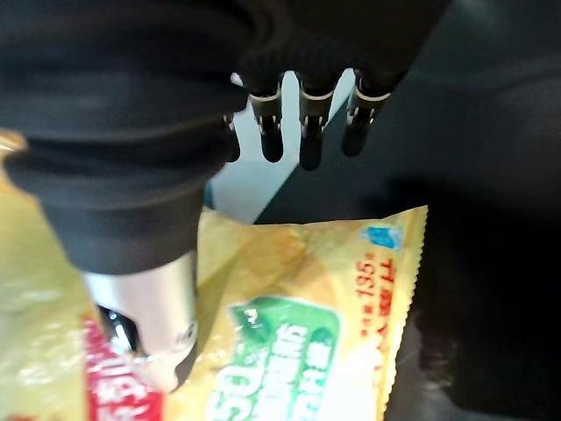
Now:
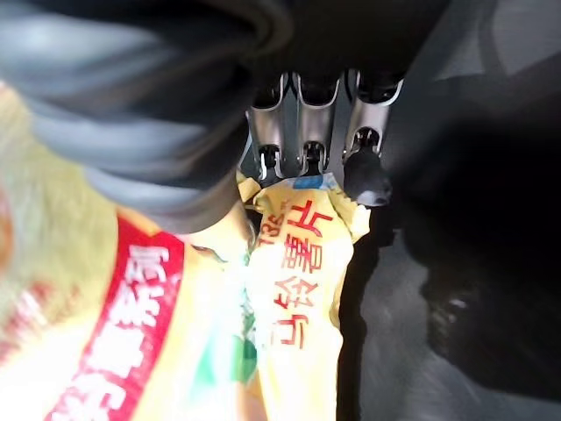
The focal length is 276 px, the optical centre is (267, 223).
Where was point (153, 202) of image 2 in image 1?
moved
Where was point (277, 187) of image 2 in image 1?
moved
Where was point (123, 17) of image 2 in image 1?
on the gripper
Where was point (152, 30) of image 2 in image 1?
on the gripper
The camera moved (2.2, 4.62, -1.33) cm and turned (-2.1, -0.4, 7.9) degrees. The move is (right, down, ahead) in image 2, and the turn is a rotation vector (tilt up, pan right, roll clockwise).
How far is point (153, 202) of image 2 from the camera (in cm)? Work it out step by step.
In image 1: it moved, so can't triangulate
Depth ≈ 6.5 cm
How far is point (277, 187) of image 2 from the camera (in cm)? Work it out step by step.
In image 1: it moved, so can't triangulate
Depth ≈ 12.8 cm
